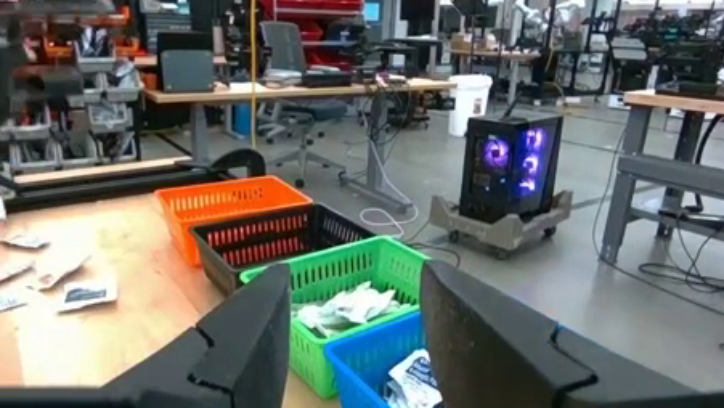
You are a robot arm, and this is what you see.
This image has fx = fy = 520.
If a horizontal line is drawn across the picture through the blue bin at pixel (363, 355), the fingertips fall above it.
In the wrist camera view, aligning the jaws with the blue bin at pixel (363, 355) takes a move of 3 centimeters to the right and 16 centimeters down.
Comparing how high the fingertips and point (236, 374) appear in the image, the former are higher.
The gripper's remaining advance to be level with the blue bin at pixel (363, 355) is 18 centimeters.
